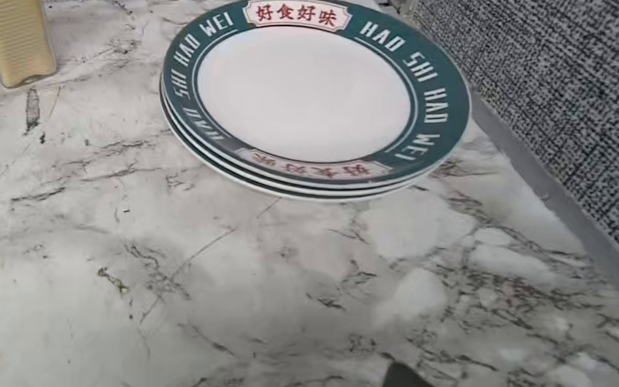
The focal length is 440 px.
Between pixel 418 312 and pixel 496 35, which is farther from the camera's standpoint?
pixel 496 35

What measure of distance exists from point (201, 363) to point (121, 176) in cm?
11.3

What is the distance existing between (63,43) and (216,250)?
0.226m

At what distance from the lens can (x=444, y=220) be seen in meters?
0.269

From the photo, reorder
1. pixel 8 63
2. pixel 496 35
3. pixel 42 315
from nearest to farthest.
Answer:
pixel 42 315 < pixel 8 63 < pixel 496 35

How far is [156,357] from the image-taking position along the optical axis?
18.6 centimetres

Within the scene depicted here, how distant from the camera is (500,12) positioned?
1.328 feet

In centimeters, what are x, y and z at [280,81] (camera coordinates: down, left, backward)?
(-7.3, 2.1, -31.4)

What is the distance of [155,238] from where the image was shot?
222 mm

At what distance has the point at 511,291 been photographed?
0.247 metres

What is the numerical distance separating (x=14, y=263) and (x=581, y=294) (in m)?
0.268

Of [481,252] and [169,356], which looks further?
[481,252]

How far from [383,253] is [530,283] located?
2.51 inches

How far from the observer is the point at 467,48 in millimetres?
444

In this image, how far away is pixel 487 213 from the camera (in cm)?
27.7

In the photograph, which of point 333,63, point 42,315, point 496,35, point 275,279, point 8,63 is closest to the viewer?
point 42,315

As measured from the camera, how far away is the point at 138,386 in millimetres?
177

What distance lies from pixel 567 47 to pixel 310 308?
0.262 metres

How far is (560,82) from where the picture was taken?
0.369m

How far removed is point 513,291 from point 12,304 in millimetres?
233

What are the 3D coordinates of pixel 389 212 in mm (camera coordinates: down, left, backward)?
(8, -39, -265)

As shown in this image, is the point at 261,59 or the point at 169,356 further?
the point at 261,59

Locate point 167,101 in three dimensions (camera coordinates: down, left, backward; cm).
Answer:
(-5.1, 8.3, -25.0)
